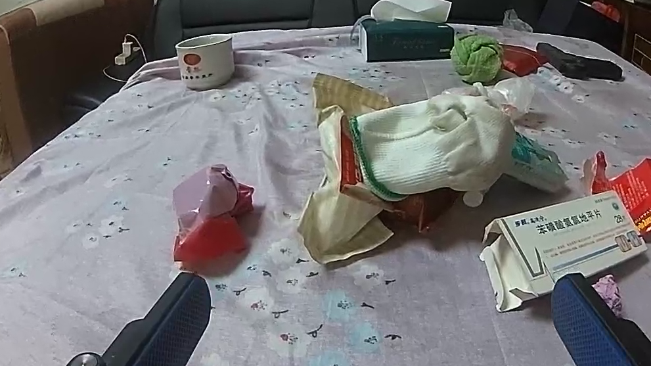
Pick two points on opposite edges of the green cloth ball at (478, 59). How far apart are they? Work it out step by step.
Actual span ≈ 7.4 cm
Edge pixels: (450, 59), (502, 59)
Apparent span = 502 − 450 = 52 px
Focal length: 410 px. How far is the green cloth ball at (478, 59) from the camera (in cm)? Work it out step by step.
Depth = focal length × actual span ÷ apparent span = 410 × 7.4 ÷ 52 = 58.3 cm
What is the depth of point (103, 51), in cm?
146.6
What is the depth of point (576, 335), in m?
0.090
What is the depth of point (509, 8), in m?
1.569
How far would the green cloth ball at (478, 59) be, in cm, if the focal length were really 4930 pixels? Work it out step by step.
Depth = focal length × actual span ÷ apparent span = 4930 × 7.4 ÷ 52 = 701.6 cm
